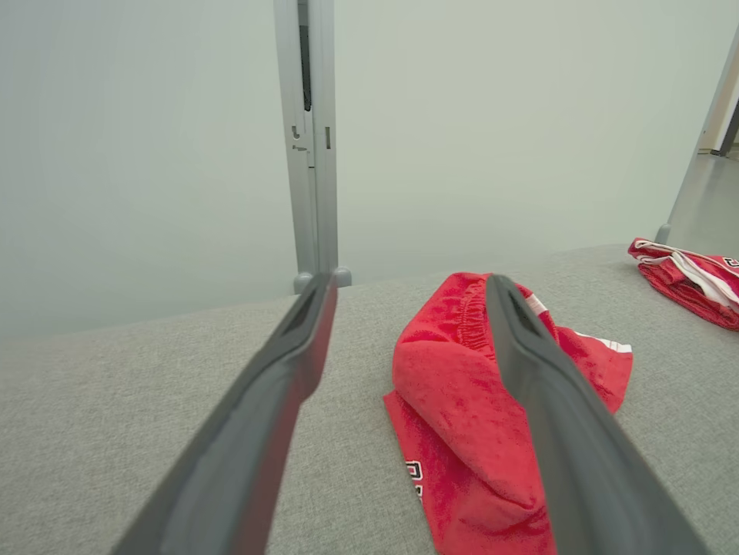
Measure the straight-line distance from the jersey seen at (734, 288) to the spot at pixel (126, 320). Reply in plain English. A straight line from the jersey seen at (734, 288) to the spot at pixel (126, 320) would be 84.4 centimetres long.
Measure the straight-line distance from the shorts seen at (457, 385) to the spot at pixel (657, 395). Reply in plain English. A straight line from the shorts seen at (457, 385) to the spot at pixel (657, 395) would be 19.0 centimetres long.
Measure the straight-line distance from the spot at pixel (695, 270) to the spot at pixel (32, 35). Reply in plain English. A straight line from the spot at pixel (695, 270) to the spot at pixel (32, 35) would be 82.8 centimetres long.
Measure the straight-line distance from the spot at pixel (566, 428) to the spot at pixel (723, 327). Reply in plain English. A straight line from the spot at pixel (566, 428) to the spot at pixel (723, 327) would be 44.0 centimetres long.
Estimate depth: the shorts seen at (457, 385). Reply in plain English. From the viewpoint of this photo, the shorts seen at (457, 385) is 20.2 centimetres away.
